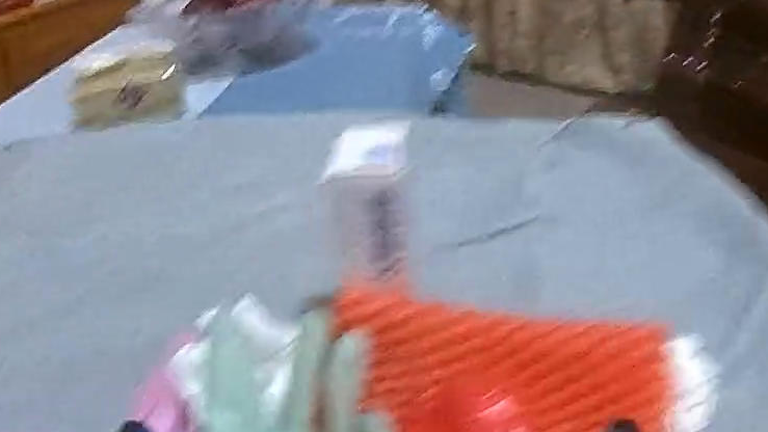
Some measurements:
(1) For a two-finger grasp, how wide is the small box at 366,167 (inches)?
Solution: 1.2 inches
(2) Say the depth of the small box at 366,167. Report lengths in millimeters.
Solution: 256 millimeters
